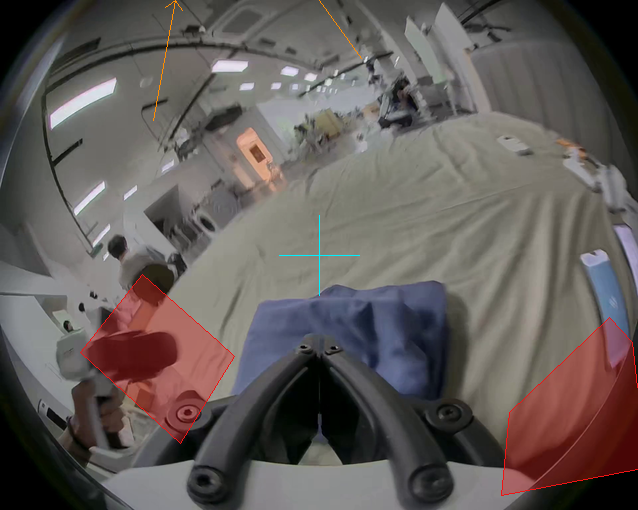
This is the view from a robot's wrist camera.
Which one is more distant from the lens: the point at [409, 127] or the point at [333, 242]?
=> My answer is the point at [409, 127].
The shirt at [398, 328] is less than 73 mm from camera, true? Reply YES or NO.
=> NO
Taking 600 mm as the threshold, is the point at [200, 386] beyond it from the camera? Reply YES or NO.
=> NO
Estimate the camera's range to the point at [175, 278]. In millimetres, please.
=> Its depth is about 1431 mm.
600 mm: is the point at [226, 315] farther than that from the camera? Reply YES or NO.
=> NO
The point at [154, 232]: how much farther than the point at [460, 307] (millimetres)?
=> My estimate is 4631 mm.
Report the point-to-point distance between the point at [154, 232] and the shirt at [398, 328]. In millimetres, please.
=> approx 7410 mm
